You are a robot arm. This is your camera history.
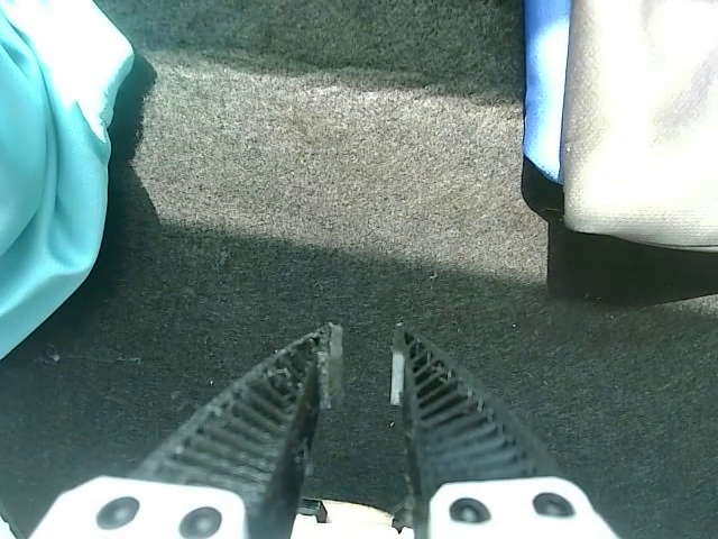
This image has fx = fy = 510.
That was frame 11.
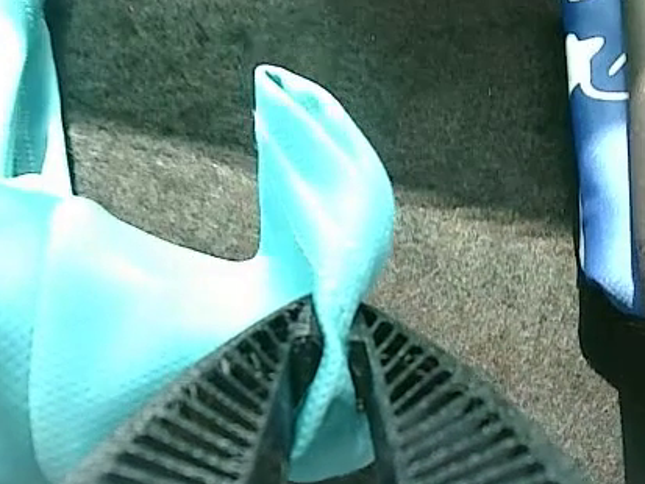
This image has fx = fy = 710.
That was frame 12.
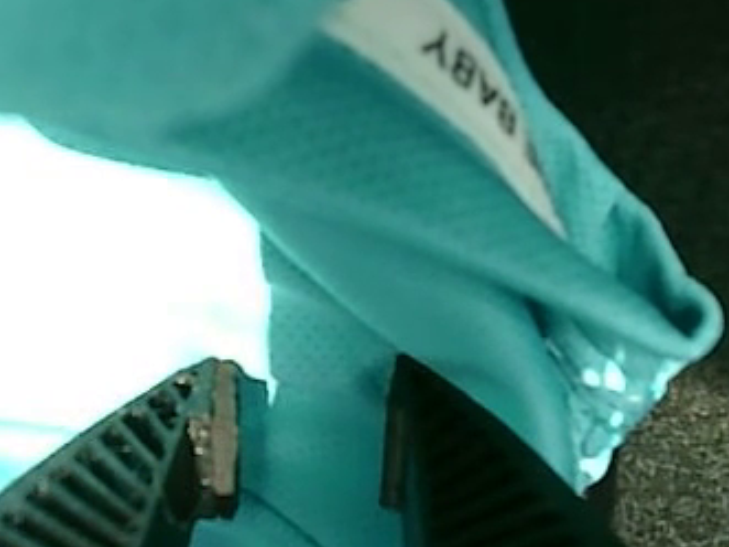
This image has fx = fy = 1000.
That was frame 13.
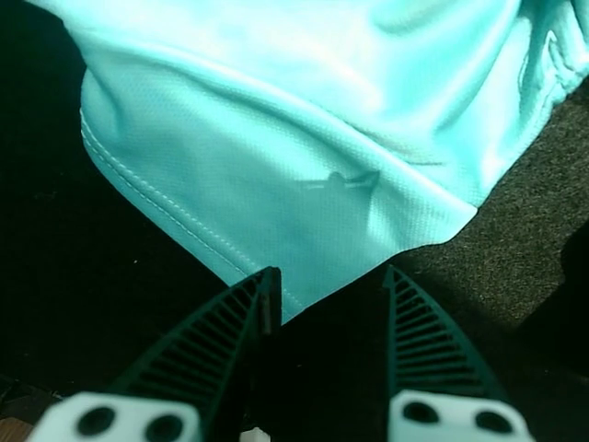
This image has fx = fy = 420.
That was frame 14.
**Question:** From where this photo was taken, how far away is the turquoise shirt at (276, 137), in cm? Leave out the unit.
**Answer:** 15.1

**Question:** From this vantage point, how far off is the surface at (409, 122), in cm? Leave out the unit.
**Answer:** 14.2

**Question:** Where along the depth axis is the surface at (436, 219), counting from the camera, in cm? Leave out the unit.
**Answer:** 15.6

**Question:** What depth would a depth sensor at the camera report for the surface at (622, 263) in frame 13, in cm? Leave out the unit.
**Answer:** 12.7

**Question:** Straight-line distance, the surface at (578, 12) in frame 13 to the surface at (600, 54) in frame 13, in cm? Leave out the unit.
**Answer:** 0.6

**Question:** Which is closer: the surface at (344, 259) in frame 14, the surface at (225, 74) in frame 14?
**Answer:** surface at (225, 74) in frame 14

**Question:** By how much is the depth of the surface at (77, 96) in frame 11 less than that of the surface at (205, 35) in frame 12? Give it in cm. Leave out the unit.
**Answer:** 5.3

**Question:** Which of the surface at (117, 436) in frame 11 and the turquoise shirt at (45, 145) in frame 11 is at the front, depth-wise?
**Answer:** turquoise shirt at (45, 145) in frame 11

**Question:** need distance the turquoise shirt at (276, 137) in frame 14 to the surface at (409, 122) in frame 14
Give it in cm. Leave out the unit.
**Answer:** 4.6

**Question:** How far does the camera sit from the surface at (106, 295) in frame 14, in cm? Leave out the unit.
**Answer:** 19.7

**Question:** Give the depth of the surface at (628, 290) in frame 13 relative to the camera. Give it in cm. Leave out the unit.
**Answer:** 12.8

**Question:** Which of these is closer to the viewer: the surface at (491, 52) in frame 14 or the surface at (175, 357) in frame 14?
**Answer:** surface at (175, 357) in frame 14

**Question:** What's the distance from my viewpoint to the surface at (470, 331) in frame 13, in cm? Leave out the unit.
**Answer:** 12.3

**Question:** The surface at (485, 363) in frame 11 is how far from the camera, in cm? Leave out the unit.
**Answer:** 24.8

